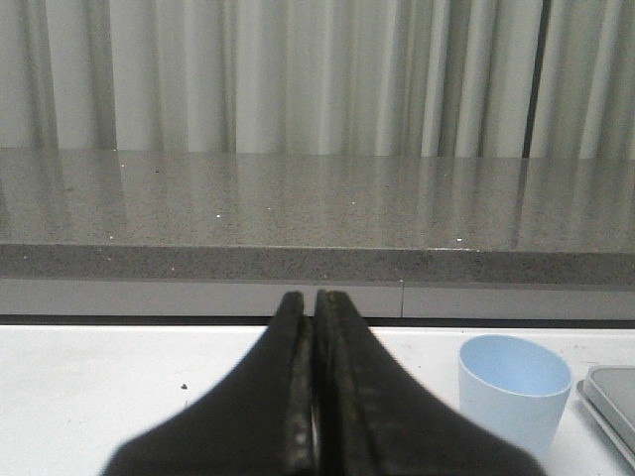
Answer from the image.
> What's the camera's distance to the point at x=331, y=80 in millimeters?
1065 mm.
> Is the point at x=42, y=77 out past 3000 mm from the camera? (yes/no)
No.
> Is the point at x=29, y=137 less than 1500 mm away from where the picture was taken? (yes/no)
Yes.
> camera distance: the point at x=114, y=83 less than the point at x=136, y=254? (yes/no)
No.
> how far is the point at x=42, y=77 from the point at x=29, y=137 in real life
(in millimeters)
136 mm.
> Which is closer to where the photo was taken from, the point at x=43, y=39 or the point at x=120, y=252?
The point at x=120, y=252.
